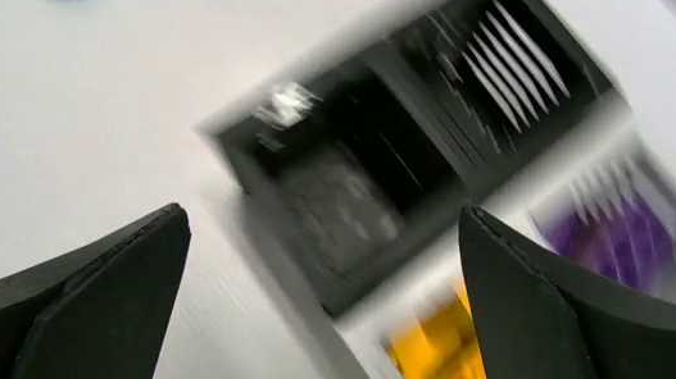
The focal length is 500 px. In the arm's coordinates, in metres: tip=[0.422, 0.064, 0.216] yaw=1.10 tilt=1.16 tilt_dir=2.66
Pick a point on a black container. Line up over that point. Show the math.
Black container: pixel (427, 118)
Where the gripper would land: (322, 245)
Offset right in the picture: about 0.050 m
Offset up in the picture: about 0.061 m
Picture right, in the arm's axes = (cos(yaw), sin(yaw)) = (cos(1.10), sin(1.10)) = (0.454, 0.891)
Picture up, in the arm's axes = (-sin(yaw), cos(yaw)) = (-0.891, 0.454)
Move = offset right * picture right + offset up * picture up = 0.050 * (0.454, 0.891) + 0.061 * (-0.891, 0.454) = (-0.032, 0.072) m
New position = tip + move = (0.422, 0.064) + (-0.032, 0.072) = (0.390, 0.136) m
Length of the move = sqrt((-0.032)^2 + 0.072^2) = 0.079 m
Lined up before moving (within 0.02 m)? 0.079 >= 0.02, so no
